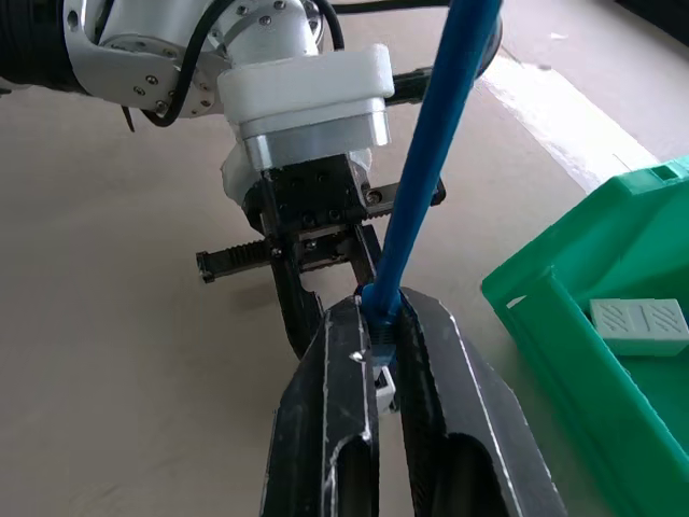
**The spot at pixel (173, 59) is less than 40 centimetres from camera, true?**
Yes.

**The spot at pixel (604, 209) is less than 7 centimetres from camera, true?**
No.

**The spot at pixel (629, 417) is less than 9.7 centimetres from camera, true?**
No.

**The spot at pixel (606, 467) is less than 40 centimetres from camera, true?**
Yes.

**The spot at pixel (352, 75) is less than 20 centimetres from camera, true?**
Yes.

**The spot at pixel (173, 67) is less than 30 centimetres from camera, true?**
Yes.

